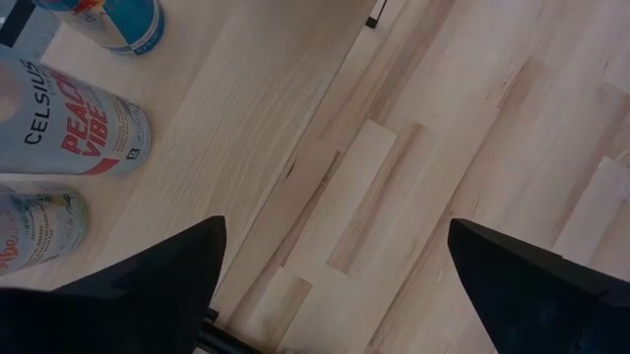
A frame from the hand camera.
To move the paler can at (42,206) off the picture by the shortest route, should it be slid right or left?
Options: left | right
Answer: left
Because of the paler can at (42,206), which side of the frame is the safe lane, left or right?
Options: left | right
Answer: right
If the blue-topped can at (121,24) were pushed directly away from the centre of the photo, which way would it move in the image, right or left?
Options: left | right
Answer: left
